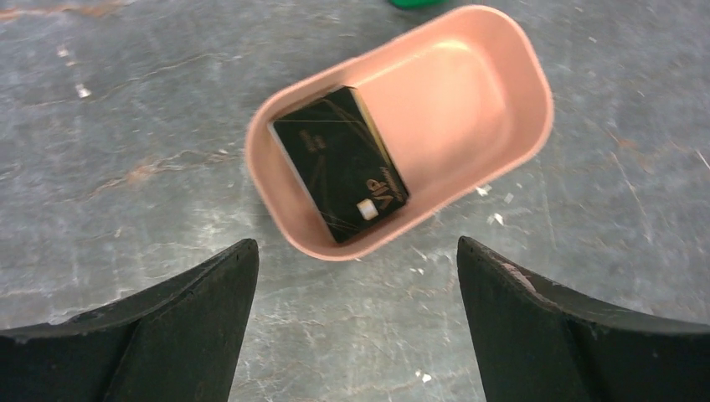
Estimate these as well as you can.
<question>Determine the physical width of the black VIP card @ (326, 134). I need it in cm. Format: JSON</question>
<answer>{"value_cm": 5.7}</answer>
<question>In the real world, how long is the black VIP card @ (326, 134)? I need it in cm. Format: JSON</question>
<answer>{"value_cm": 8.4}</answer>
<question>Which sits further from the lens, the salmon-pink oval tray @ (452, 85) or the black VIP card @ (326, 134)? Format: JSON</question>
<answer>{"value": "salmon-pink oval tray"}</answer>
